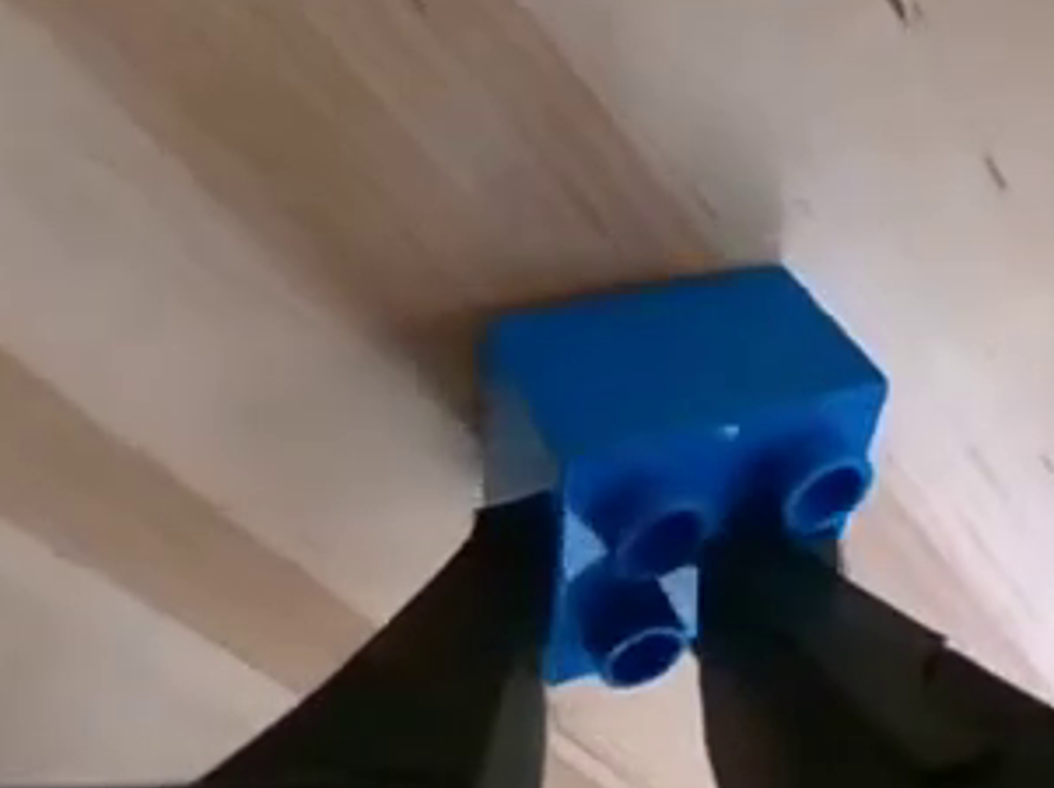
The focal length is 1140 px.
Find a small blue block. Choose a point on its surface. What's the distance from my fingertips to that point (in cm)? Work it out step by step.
Where the fingertips would meet: at (632, 554), depth ≈ 10.9 cm
Small blue block: at (684, 443), depth ≈ 9.4 cm
Ahead = object depth - fingertip depth = 9.4 - 10.9 = -1.5 cm
Right of the fingertips ≈ 0.3 cm
Down from the fingertips ≈ -1.2 cm
Total distance = √(ahead² + right² + down²) = √((-1.5)² + 0.3² + (-1.2)²) = 1.9 cm
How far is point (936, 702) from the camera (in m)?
0.068
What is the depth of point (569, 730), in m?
0.162
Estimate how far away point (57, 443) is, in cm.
11.4
